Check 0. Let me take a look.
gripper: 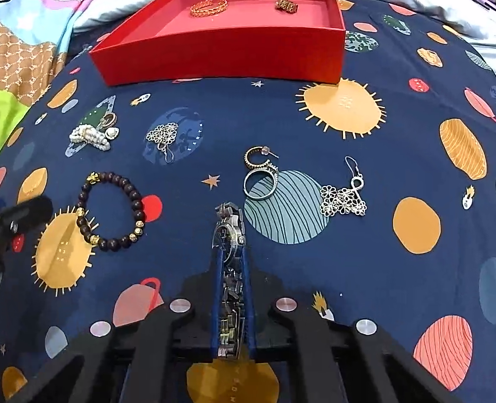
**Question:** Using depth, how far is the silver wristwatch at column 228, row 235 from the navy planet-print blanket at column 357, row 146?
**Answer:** Approx. 4.0 inches

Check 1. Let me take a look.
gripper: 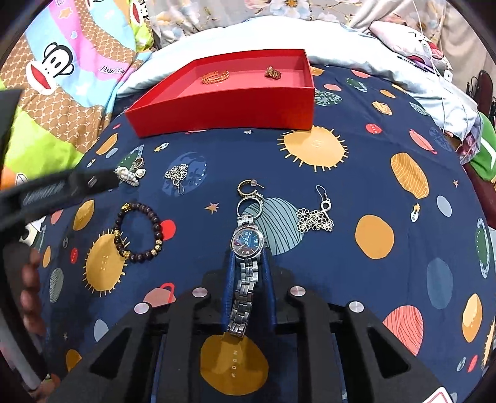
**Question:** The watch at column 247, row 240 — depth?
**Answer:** Approx. 4.8 inches

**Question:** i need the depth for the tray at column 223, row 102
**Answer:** Approx. 6.9 inches

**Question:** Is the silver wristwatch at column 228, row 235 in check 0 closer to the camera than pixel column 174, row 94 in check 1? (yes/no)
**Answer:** Yes

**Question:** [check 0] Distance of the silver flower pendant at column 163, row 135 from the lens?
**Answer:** Approx. 7.3 inches

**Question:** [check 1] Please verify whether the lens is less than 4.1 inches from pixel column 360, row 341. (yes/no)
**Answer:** Yes

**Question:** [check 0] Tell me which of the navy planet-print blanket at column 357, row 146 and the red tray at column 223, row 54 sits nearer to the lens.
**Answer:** The navy planet-print blanket

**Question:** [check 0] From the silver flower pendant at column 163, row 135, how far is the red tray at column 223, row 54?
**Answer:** Approx. 3.2 inches

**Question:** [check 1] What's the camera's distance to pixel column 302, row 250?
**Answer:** Approx. 4.9 inches

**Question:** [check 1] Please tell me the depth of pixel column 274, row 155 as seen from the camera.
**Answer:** Approx. 6.8 inches

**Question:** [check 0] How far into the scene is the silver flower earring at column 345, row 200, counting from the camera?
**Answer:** Approx. 5.5 inches

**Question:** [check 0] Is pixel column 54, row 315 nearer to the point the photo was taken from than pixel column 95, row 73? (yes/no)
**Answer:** Yes

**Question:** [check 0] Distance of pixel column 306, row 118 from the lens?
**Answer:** Approx. 6.8 inches

